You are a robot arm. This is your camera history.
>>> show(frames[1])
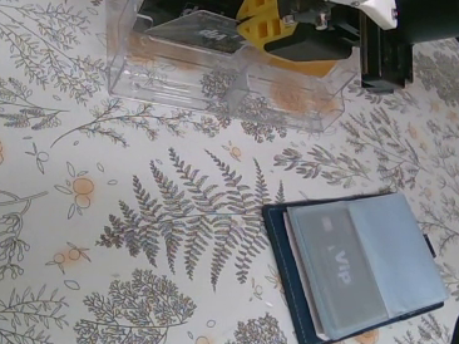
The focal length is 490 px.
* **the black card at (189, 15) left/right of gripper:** left
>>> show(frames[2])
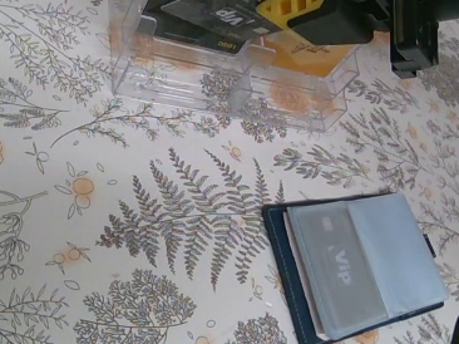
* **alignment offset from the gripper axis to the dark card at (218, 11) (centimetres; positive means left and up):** (-0.8, +1.5)
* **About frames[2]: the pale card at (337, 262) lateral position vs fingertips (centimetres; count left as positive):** -9.8
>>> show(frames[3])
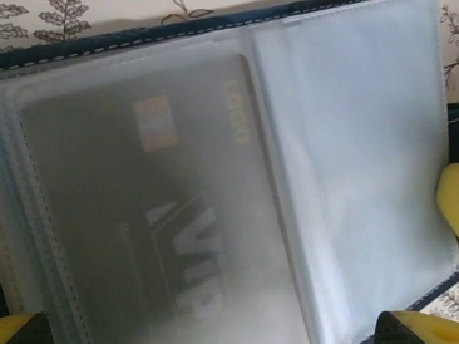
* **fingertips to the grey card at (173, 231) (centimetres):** 2.4
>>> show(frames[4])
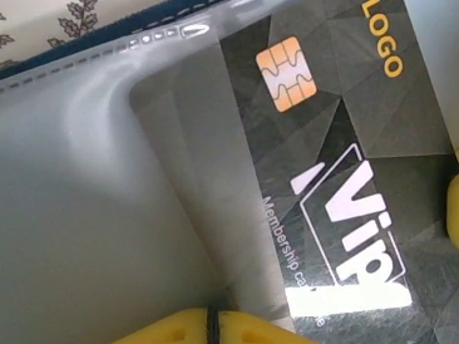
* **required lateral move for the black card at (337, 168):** right
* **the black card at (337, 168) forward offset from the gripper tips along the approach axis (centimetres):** 1.1
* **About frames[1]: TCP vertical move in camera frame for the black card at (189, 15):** up
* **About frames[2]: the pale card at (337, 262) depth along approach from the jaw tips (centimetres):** 22.5
